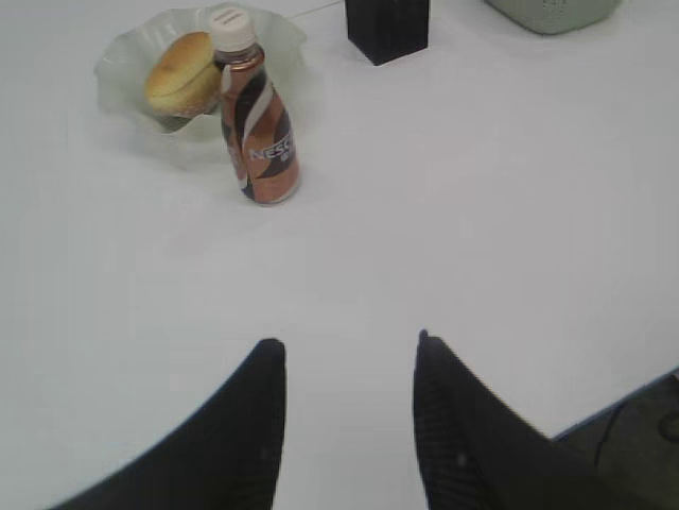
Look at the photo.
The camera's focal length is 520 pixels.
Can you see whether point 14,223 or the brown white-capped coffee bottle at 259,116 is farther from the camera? Point 14,223.
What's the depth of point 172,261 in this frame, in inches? 17.5 in.
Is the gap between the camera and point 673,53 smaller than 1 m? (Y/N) Y.
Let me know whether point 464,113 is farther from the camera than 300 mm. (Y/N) Y.
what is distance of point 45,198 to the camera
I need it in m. 0.503 m.
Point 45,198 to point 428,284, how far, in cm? 37.0 cm.
